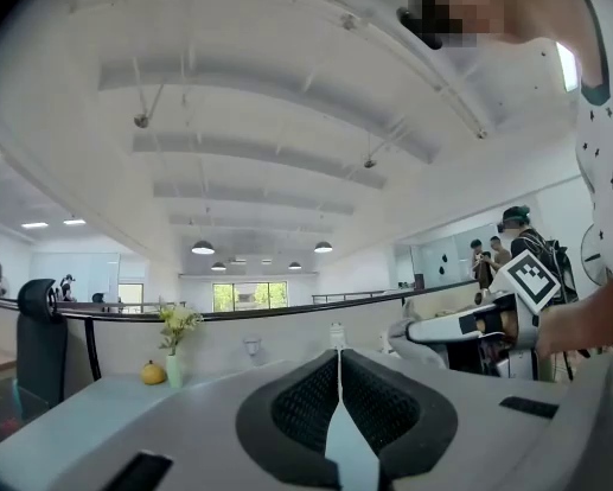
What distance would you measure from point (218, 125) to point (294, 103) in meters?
1.395

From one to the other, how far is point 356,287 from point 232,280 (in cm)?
413.4

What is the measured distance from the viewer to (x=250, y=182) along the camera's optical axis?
424.1 centimetres

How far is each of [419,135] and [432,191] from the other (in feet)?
3.960

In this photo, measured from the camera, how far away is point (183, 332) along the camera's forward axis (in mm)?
586

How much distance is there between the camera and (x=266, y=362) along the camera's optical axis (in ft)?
2.410

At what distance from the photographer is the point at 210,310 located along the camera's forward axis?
5619mm

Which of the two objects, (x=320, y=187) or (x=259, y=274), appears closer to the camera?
(x=320, y=187)

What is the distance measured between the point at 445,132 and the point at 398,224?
228.6 centimetres

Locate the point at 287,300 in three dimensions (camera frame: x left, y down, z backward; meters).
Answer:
(0.656, 1.816, -5.778)

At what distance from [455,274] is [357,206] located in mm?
3570

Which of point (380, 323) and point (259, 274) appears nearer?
point (380, 323)

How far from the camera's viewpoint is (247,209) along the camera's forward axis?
507.3 cm

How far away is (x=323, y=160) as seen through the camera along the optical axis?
3720mm

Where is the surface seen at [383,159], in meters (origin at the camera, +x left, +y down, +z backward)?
(-1.579, -1.872, -3.424)

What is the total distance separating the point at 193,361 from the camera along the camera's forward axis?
63.6cm

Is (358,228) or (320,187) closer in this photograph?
(320,187)

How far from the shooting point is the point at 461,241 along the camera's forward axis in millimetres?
3748

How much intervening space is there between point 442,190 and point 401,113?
1.757 m

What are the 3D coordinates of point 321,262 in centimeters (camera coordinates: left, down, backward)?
(-53.3, 60.0, -622.4)

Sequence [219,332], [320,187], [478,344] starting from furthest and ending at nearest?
1. [320,187]
2. [219,332]
3. [478,344]

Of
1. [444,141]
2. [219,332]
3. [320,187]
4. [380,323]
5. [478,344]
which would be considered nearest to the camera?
[478,344]

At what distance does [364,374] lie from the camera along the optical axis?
0.073 m
